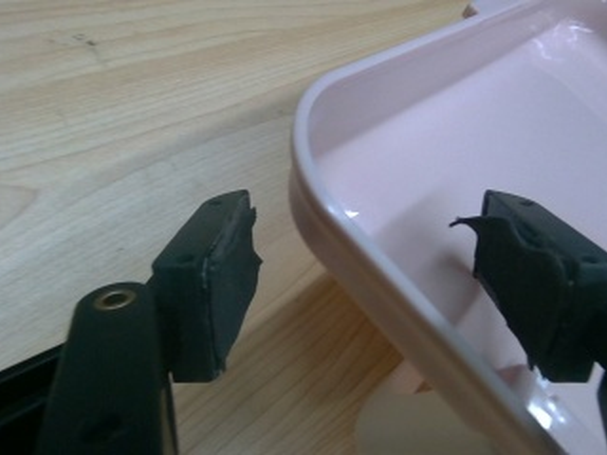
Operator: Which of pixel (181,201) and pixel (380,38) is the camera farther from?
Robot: Pixel (380,38).
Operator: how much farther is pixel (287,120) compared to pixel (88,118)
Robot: 0.037 m.
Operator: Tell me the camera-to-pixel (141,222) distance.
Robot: 0.163 m.
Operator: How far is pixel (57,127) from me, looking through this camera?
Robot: 0.164 m.
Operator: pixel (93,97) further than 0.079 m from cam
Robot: Yes.
